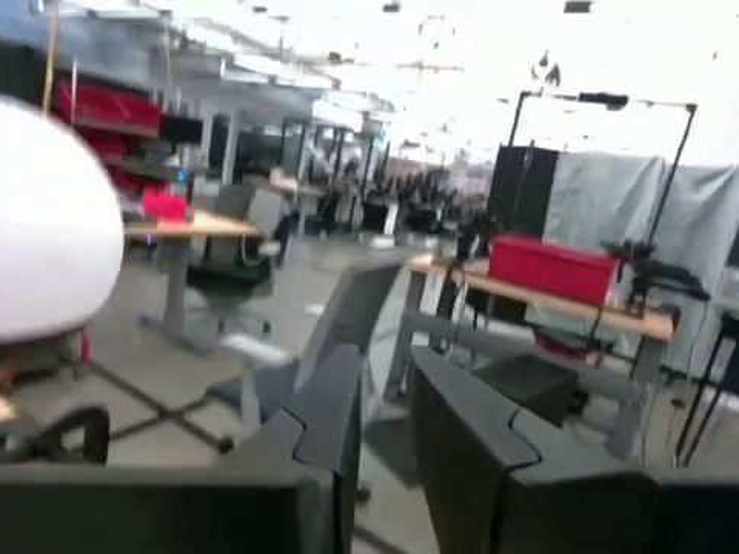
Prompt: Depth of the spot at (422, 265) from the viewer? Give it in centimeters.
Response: 253.3 centimeters

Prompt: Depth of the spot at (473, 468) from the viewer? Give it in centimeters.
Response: 6.9 centimeters

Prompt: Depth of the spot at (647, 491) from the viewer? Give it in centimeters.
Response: 3.7 centimeters

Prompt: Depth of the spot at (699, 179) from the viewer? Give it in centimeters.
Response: 353.7 centimeters

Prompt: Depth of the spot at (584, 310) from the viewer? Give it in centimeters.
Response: 226.3 centimeters

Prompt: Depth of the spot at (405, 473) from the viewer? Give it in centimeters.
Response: 208.9 centimeters

